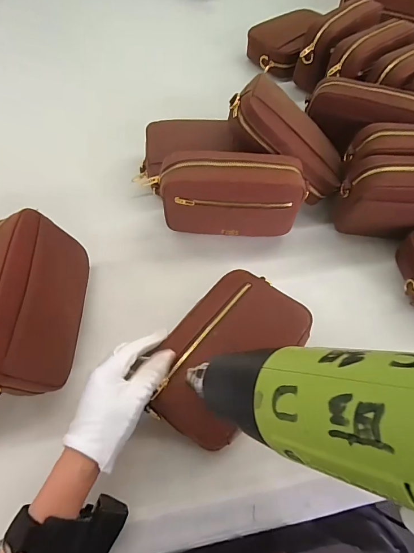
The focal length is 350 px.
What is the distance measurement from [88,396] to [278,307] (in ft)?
0.73

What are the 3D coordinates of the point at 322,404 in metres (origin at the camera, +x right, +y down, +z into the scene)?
(0.061, 0.067, 0.186)

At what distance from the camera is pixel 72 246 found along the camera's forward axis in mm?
451

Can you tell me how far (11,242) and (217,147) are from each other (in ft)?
1.01

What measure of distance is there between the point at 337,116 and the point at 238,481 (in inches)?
20.11

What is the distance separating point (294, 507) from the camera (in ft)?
1.21

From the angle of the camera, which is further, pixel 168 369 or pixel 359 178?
pixel 359 178

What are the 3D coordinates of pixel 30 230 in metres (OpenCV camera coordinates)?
(-0.196, -0.052, 0.389)

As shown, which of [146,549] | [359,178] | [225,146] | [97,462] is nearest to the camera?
[97,462]

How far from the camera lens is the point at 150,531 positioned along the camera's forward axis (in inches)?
14.55

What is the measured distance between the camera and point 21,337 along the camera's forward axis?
1.170 feet

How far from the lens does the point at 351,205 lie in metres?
0.47

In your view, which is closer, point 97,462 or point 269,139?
point 97,462

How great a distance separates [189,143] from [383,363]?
1.424 feet

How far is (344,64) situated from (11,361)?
655 mm

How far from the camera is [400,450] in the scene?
15.1 cm

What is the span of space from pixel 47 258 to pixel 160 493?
28.9cm

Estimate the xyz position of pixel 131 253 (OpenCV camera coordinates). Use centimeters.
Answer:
(-11.8, -3.7, 55.0)

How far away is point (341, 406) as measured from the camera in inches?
6.94

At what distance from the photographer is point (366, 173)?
451mm

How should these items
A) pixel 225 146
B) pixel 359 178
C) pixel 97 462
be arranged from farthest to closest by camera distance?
pixel 225 146
pixel 359 178
pixel 97 462

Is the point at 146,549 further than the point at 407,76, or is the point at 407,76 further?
the point at 407,76

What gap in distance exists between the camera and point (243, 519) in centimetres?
37.2
